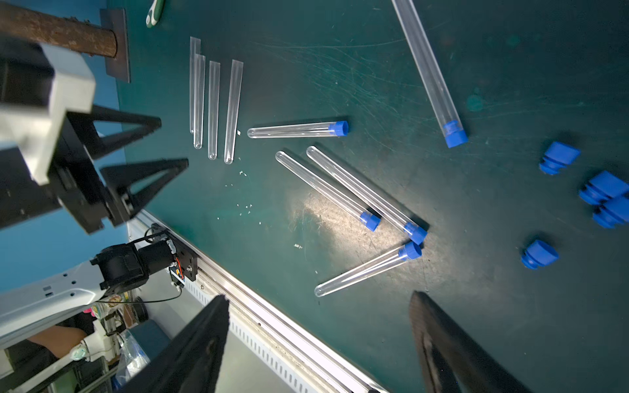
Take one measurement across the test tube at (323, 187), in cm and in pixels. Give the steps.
Physical size ≈ 16.2 cm
Edges: (275, 154), (377, 225)
Size in pixels = √((377 - 275)² + (225 - 154)²) = 124 px
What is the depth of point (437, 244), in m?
0.222
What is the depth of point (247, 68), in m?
0.319
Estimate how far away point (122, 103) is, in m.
0.577
